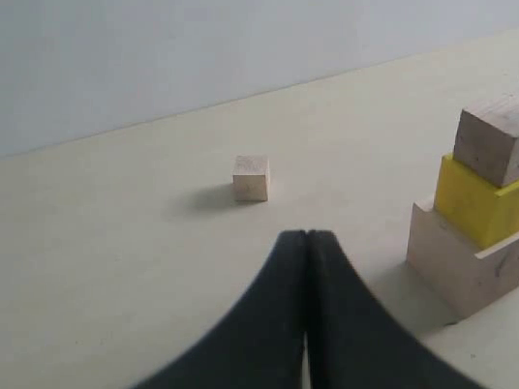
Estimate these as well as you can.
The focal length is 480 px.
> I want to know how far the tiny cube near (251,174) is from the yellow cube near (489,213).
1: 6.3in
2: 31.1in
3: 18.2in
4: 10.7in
4
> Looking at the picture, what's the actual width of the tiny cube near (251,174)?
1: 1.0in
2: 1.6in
2
